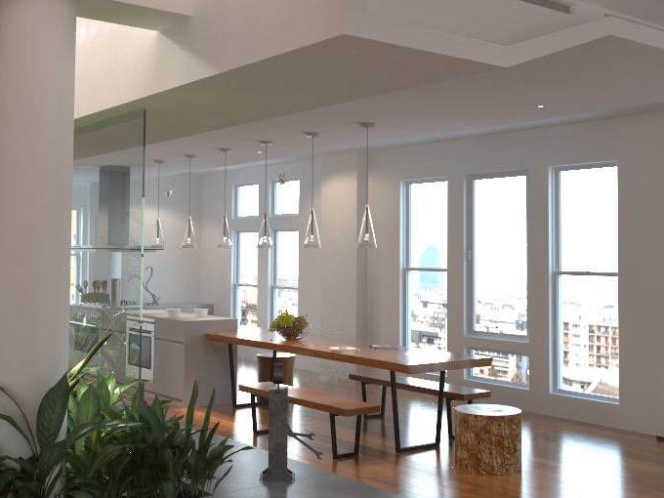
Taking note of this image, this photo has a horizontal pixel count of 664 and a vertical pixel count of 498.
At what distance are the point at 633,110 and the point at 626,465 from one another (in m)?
2.90

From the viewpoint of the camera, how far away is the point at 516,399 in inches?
335

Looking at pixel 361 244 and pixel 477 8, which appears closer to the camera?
pixel 477 8

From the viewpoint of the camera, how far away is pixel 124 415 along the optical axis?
14.0 feet

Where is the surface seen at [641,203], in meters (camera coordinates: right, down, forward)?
(2.64, -0.39, 7.44)

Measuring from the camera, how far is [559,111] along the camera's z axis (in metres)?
6.25

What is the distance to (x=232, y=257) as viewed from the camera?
12689 mm

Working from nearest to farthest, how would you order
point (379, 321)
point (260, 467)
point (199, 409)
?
point (260, 467), point (199, 409), point (379, 321)

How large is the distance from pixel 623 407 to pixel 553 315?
3.51 ft

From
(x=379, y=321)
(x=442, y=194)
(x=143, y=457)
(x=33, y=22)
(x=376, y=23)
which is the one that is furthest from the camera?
(x=379, y=321)

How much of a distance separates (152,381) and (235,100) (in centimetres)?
511

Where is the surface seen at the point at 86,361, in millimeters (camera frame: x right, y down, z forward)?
(-1331, 610, 4699)

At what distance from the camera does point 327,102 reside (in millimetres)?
4451

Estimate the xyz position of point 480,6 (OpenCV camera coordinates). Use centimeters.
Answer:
(64, -105, 371)

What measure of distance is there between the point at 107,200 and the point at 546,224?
462cm

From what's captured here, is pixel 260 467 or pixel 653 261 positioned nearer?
pixel 260 467

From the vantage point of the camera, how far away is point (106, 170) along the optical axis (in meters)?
5.04

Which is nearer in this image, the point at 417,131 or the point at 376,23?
the point at 376,23

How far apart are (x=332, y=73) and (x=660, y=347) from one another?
4.75 m

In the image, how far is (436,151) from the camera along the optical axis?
9.36 meters

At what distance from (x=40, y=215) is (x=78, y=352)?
1977 millimetres

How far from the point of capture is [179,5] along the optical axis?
3.91 meters

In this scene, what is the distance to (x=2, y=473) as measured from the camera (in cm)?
339
